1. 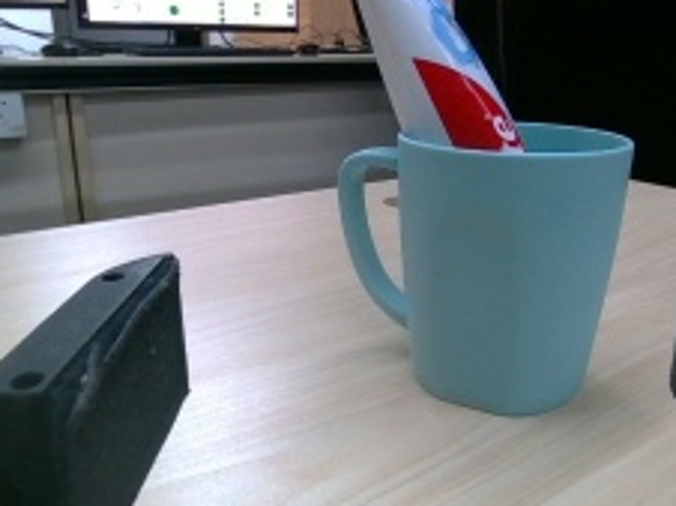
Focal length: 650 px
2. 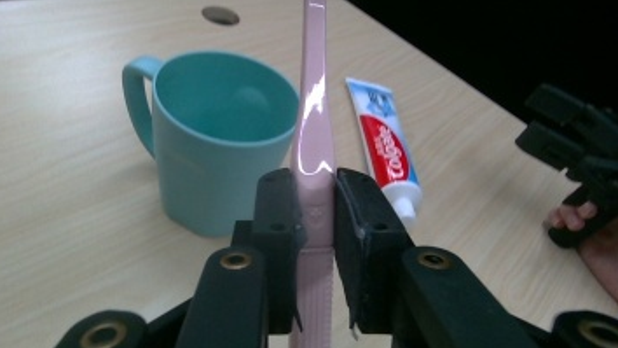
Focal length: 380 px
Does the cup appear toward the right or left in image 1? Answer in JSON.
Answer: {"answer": "right"}
